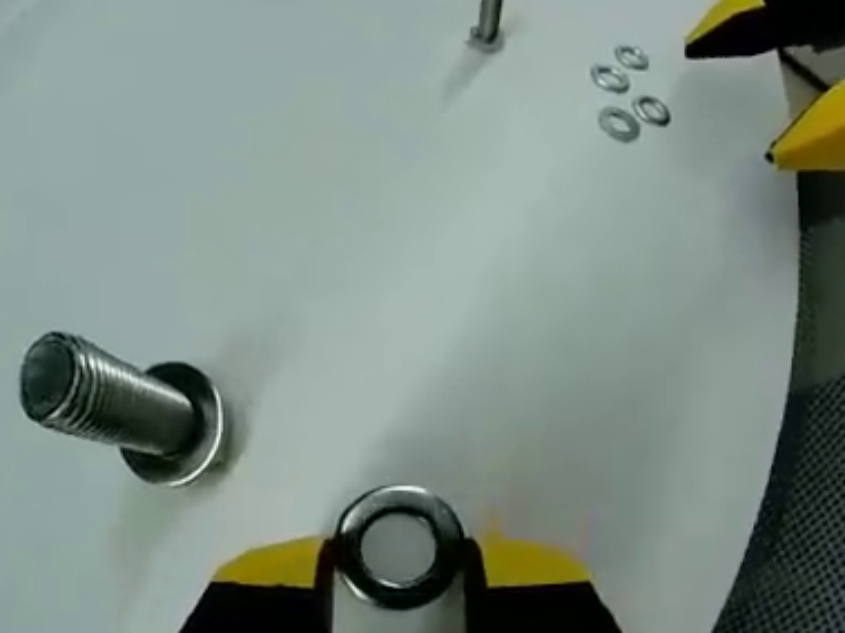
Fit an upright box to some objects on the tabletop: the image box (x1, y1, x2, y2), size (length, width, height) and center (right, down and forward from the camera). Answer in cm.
thin metal bolt: [20, 332, 201, 457]; [2.0, 1.8, 6.8]; [-6.9, 2.4, 9.8] cm

